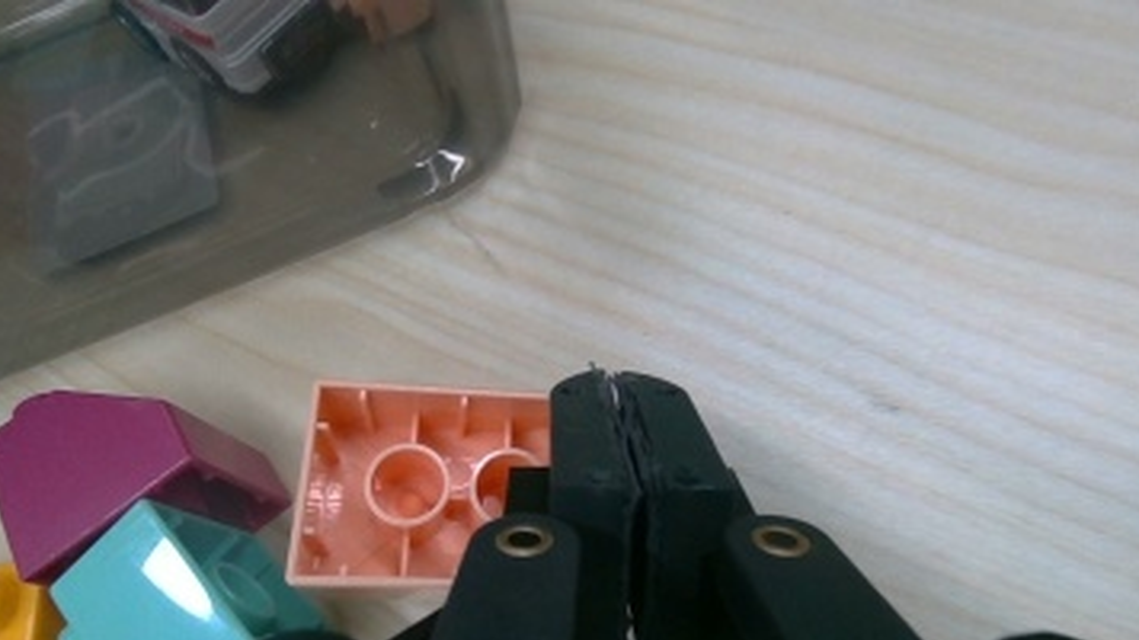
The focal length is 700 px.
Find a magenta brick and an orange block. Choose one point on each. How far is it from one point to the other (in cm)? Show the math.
Magenta brick: at (87, 452), depth ≈ 11.2 cm
Orange block: at (414, 452), depth ≈ 9.6 cm
Gap in the image plane ≈ 5.7 cm
Depth gap = 11.2 - 9.6 = 1.6 cm
Distance = sqrt(gap in the image plane^2 + depth gap^2) = sqrt(5.7^2 + 1.6^2) = 5.9 cm
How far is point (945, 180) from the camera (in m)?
0.140
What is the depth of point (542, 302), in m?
0.145
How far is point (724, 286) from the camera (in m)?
0.139
